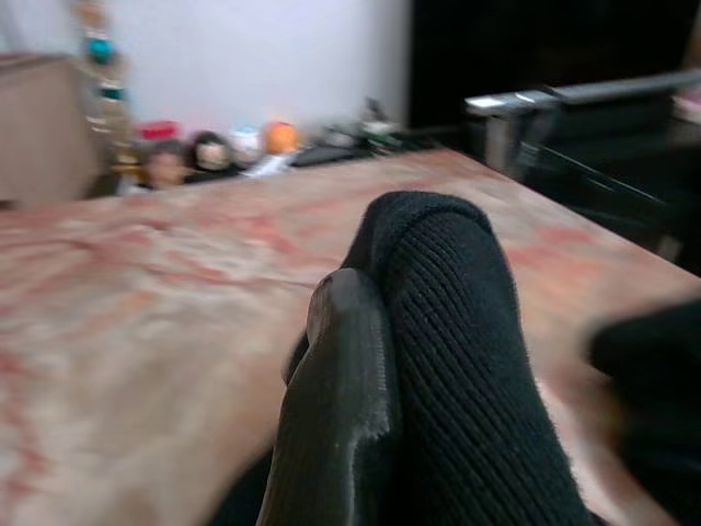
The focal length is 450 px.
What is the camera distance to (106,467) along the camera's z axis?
0.815 ft

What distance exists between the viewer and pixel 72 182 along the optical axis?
0.858 meters

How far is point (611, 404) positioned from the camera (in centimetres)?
26.9

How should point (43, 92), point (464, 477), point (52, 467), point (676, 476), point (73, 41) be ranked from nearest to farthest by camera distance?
1. point (464, 477)
2. point (676, 476)
3. point (52, 467)
4. point (43, 92)
5. point (73, 41)

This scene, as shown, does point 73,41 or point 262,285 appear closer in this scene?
point 262,285

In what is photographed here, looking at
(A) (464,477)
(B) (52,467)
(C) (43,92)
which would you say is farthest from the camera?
(C) (43,92)

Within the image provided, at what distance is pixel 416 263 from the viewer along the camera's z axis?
0.080 metres

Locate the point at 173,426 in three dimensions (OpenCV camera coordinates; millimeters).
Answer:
(-110, 99, 270)

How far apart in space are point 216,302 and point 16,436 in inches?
6.20

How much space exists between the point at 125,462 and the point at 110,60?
42.01 inches

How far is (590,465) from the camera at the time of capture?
0.236 metres

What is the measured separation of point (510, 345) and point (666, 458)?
20.7cm

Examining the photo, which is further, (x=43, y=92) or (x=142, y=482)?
(x=43, y=92)

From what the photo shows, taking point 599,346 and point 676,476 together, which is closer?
point 676,476

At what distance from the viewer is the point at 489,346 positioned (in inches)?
2.65

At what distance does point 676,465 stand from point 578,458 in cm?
4.4

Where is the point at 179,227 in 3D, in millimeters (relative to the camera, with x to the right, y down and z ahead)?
(-206, -42, 522)

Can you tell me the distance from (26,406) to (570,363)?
0.360 metres

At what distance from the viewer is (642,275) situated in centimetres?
39.0

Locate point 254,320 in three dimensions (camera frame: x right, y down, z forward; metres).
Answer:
(-0.080, 0.046, 0.358)

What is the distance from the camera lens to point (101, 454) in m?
0.256

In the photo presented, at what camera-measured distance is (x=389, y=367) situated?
6.8 centimetres

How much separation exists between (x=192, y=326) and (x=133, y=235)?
0.709 ft
